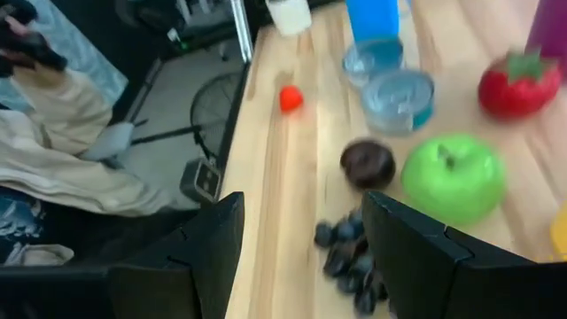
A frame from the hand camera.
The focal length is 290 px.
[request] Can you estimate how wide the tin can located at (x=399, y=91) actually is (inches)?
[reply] 3.1 in.
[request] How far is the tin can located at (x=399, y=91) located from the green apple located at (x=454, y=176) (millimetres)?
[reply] 159 mm.
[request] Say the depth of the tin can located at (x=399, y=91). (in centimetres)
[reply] 35.3 cm.
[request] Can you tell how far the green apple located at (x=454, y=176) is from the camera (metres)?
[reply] 0.226 m.
